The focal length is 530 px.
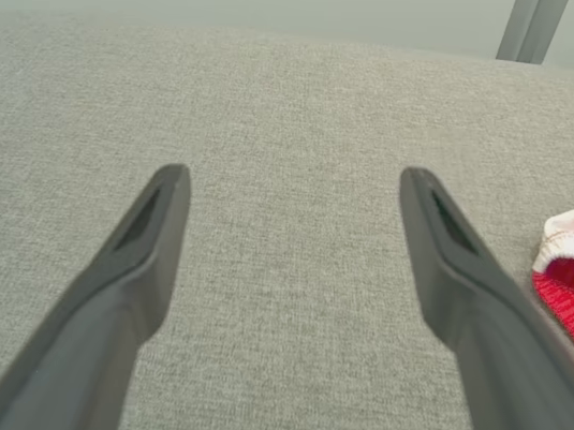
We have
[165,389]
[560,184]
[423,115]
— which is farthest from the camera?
[423,115]

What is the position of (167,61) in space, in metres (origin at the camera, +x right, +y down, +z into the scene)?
(-0.087, -0.113, 0.372)

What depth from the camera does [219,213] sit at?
0.25 m

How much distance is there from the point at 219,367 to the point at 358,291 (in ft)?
0.22

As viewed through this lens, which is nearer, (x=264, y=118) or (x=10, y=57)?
(x=264, y=118)

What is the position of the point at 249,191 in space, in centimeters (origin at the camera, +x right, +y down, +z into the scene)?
(-1.9, -1.3, 26.9)

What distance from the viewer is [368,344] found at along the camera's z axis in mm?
213

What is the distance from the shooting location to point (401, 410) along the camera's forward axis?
0.20 metres

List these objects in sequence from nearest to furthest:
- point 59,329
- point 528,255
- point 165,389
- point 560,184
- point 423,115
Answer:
1. point 59,329
2. point 165,389
3. point 528,255
4. point 560,184
5. point 423,115

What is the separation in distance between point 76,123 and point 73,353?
260 mm

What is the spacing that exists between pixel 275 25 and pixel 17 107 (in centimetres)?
50.0

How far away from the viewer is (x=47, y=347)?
0.07 m

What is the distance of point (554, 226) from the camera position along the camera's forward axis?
0.802 ft

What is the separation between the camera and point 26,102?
315 mm

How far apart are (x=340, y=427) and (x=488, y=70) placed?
33.7 centimetres

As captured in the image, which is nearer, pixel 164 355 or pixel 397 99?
pixel 164 355

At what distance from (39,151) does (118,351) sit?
23.8cm

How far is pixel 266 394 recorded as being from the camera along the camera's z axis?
0.645 feet

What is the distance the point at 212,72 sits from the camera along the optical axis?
362 mm

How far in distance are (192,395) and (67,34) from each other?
328 mm

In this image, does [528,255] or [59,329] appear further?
[528,255]

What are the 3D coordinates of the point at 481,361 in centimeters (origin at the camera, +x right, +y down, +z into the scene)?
(2.7, 2.0, 7.5)

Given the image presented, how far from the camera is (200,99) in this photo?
1.084 feet
